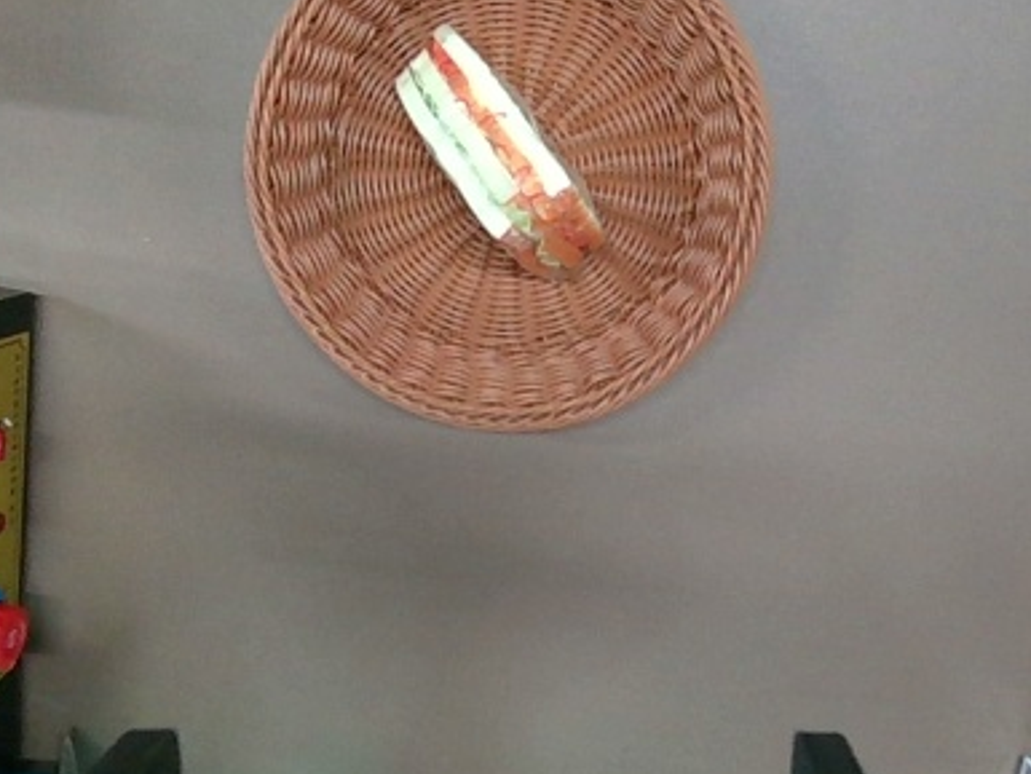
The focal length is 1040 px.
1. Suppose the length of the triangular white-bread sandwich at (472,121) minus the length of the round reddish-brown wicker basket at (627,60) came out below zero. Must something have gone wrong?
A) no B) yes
A
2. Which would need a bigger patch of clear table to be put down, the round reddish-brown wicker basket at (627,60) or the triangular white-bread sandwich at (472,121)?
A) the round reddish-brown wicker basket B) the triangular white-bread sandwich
A
